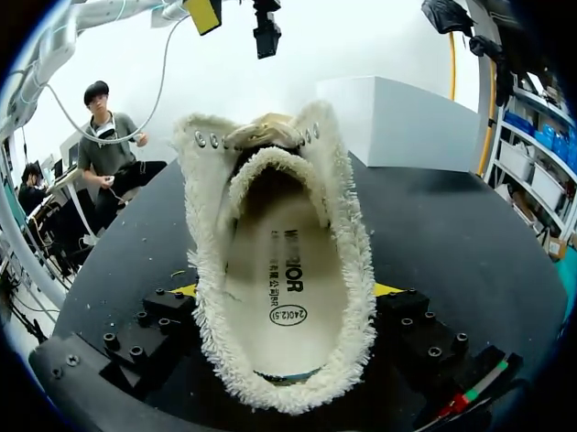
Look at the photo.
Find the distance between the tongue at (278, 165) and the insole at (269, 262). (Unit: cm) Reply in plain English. Straight-line distance, the tongue at (278, 165) to the insole at (269, 262): 5.3 cm.
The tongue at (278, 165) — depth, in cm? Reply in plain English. The depth of the tongue at (278, 165) is 9.7 cm.
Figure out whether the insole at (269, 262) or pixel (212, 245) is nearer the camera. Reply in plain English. In this photo, of pixel (212, 245) and the insole at (269, 262), the one closer to the camera is pixel (212, 245).
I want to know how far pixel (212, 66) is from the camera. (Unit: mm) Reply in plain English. The z-distance from the camera to pixel (212, 66) is 1034 mm.
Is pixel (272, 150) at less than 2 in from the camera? No
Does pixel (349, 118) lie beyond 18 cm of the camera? Yes
